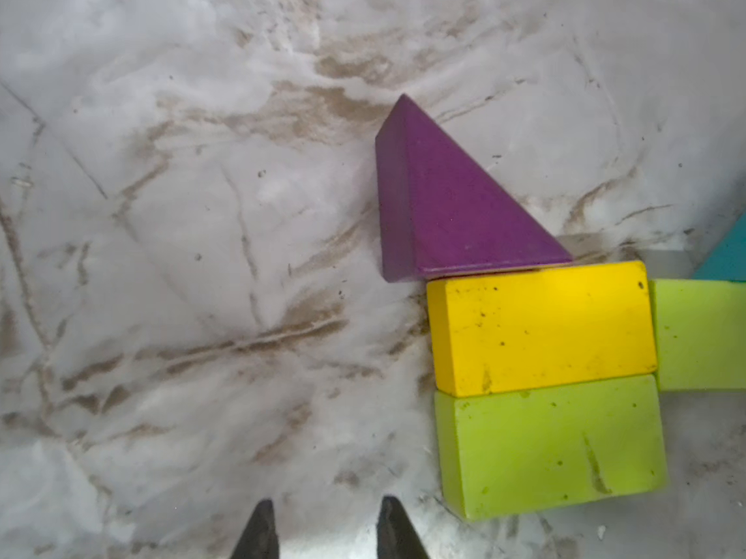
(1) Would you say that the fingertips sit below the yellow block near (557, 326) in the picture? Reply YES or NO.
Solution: YES.
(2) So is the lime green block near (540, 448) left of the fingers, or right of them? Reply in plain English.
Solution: That's right.
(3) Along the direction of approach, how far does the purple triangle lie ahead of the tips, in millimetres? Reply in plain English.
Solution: Something like 34 mm.
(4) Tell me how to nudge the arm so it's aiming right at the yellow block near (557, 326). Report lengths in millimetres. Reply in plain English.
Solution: Slide 63 mm to the right and 21 mm up.
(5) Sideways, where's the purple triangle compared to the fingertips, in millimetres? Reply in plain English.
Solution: Best guess: 30 mm to the right.
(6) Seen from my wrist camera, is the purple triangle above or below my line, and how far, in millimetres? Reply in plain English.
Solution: Roughly 50 mm up.
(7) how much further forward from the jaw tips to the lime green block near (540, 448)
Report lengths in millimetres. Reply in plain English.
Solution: 22 mm from the fingertips.
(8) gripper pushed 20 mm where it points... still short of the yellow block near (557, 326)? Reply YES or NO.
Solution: YES
